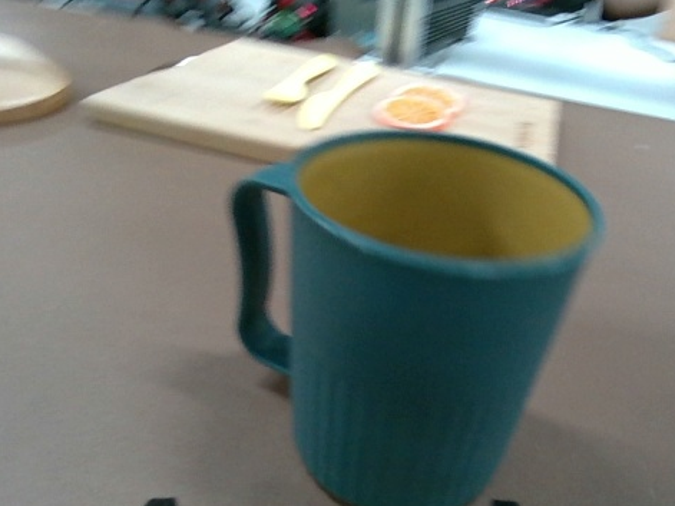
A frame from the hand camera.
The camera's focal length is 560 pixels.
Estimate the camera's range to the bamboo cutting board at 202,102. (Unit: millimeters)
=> 409 mm.
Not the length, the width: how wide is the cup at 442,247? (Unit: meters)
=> 0.101 m.
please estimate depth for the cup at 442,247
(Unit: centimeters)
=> 18.1 cm.
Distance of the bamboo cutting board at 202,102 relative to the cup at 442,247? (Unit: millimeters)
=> 304 mm.
